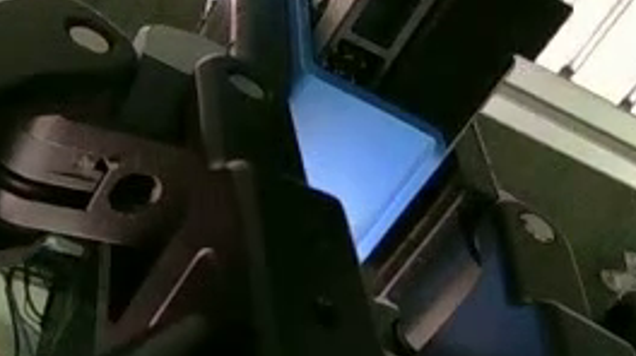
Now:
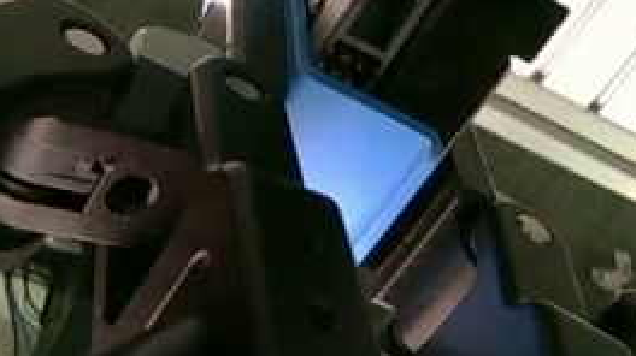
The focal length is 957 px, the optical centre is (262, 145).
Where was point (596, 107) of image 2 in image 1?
[627, 104]
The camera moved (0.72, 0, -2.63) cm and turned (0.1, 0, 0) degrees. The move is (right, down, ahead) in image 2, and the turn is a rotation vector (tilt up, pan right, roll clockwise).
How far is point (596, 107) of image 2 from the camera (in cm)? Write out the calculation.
Match in image 1: (627, 104)
Lens distortion: small
Without the rotation = (627, 104) rotated by (-0.1, 0, 0) degrees = (627, 106)
Shift in x = 627 − 596 = 31 px
Pixels from centre = 627 − 262 = 365 px
Depth = (focal length × move right − pixels from centre × move ahead) / shift = (957 × 0.72 − 365 × (-2.63)) / 31 = (689.04 − (-959.95)) / 31 = 1648.99 / 31 = 53.2 cm
